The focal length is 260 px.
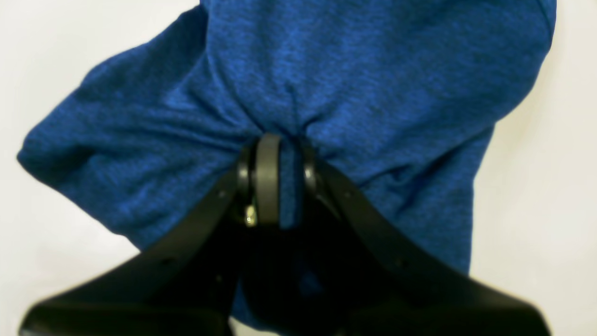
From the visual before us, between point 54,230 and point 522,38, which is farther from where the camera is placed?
point 54,230

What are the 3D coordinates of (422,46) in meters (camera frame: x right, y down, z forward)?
(0.053, -0.052, 0.111)

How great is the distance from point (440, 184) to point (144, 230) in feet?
0.433

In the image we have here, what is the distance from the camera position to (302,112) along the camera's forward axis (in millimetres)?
112

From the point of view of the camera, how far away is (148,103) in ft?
0.391

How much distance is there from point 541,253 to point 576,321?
3.5cm

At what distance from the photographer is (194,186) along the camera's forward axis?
0.384 ft

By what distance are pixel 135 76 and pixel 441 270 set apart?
13.8 centimetres

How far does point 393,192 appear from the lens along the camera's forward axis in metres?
0.112

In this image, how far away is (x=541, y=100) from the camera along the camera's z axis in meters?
0.134

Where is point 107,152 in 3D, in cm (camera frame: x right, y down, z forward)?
(-8.7, -0.7, 11.8)

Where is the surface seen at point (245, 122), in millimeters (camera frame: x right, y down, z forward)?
(-24, -20, 117)

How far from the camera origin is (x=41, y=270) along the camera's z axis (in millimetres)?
147

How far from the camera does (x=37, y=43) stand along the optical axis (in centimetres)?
16.5

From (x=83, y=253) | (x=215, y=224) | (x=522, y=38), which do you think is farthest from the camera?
(x=83, y=253)

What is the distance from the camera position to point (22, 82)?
0.162 m

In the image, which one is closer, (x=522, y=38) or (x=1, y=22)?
(x=522, y=38)

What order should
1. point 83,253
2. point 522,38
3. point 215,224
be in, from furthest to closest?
1. point 83,253
2. point 522,38
3. point 215,224

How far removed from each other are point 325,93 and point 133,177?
9.2 cm

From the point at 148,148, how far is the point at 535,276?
19.5 centimetres

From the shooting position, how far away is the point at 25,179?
0.154m

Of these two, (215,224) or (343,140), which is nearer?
(215,224)

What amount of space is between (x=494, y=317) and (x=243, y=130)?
103 millimetres
